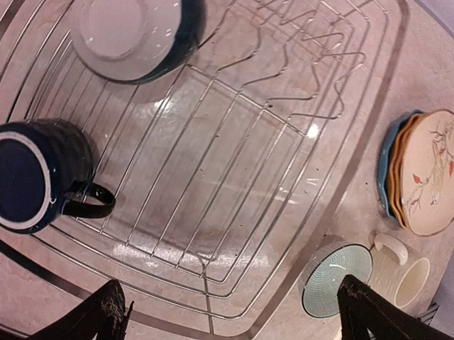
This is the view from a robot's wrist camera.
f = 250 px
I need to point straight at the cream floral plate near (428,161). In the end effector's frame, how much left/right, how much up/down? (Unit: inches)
Go 11.8 inches right and 1.1 inches down.
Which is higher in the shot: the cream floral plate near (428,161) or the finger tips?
In the shot, the cream floral plate near (428,161) appears higher than the finger tips.
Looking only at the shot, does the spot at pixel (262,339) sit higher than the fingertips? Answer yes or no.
No.
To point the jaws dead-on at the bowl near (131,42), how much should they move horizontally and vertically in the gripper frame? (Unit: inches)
You'd move 2.5 inches left and 4.0 inches up.
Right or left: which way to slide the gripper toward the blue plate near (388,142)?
Right for the blue plate near (388,142).
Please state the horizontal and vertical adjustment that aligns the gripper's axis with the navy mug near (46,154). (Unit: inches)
Go 4.8 inches left and 1.5 inches up.
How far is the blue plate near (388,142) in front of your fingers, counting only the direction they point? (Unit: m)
0.233 metres more.
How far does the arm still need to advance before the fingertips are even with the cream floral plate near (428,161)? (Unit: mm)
Close to 205 millimetres.
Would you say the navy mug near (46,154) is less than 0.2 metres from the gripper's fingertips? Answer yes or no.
Yes
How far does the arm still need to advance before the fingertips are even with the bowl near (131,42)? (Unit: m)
0.104 metres forward.
